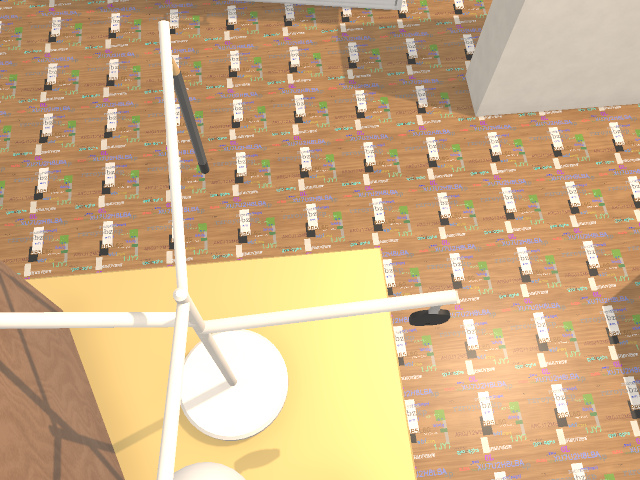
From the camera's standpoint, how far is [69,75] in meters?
1.776

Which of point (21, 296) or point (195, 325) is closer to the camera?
point (195, 325)

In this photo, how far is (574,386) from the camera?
4.736ft

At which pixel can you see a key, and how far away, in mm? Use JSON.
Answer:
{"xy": [429, 317], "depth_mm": 429}

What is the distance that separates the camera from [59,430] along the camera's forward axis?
17.71 inches

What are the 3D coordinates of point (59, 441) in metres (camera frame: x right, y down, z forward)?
(-0.186, 0.144, 0.439)

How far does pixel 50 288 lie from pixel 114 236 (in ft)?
3.203

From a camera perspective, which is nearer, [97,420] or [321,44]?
[97,420]

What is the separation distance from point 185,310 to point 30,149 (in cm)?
153.6

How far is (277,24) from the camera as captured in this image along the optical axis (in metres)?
1.866

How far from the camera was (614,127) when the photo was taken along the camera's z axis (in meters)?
1.738

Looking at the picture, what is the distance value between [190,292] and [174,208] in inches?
11.78

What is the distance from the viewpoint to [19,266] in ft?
5.048

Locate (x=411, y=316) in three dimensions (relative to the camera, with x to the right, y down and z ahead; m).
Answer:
(0.064, 0.054, 0.431)

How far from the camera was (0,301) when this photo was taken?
1.486 ft

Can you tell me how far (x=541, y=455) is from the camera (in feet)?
4.529

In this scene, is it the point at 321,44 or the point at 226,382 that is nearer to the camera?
the point at 226,382

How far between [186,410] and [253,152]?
1.181 m
